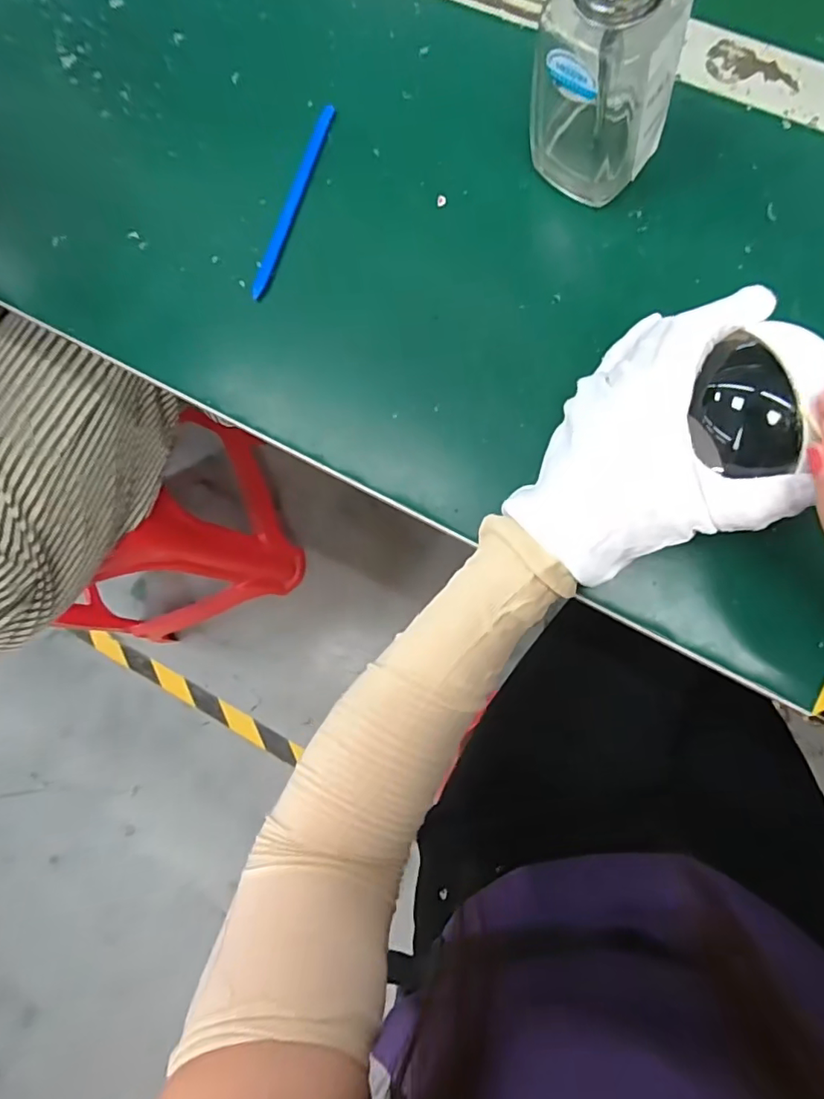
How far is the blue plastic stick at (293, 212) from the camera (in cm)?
33.9
